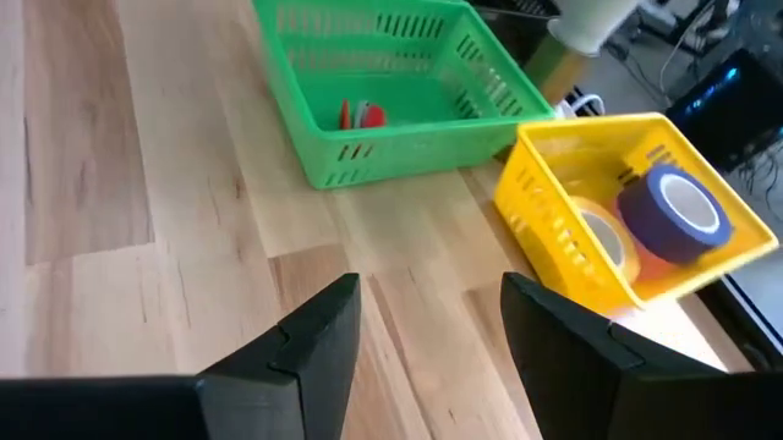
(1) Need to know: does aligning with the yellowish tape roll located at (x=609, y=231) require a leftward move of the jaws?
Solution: No.
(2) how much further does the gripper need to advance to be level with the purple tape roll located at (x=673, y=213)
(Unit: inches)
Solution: Approximately 4.8in.
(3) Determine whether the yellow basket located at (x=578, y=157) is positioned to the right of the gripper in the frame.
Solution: Yes.
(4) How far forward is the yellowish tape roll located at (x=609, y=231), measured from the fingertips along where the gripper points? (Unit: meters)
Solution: Approximately 0.128m.
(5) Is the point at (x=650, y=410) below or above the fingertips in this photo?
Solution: Below.
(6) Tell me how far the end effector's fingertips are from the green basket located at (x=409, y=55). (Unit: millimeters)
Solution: Approximately 220mm.
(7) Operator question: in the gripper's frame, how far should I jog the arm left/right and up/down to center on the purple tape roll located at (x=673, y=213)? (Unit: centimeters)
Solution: 14.8cm to the right, 2.1cm down.
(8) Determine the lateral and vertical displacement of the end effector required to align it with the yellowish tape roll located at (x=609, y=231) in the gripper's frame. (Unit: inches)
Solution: 4.6in to the right, 1.4in down.
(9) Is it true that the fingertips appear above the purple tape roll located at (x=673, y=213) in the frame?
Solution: No.
